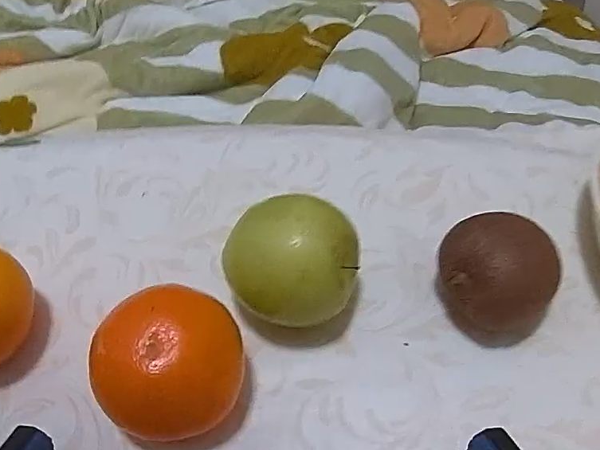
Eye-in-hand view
Q: If this photo were cut into a left photo and a right photo, which one, right or left, would the brown kiwi mostly be missing from?
A: Left.
Q: If a text caption were centered exactly between the brown kiwi and the green apple, on which side of the caption would the brown kiwi be: right or left?
A: Right.
Q: Which side of the bigger tangerine @ 166,363, left or right from the camera's view, is nearer to the green apple for a hand to reach in?
A: Right.
Q: Starting a slow upward pan at the bottom of the picture, which would a viewer see before the other: the bigger tangerine @ 166,363 or the brown kiwi?
A: The bigger tangerine.
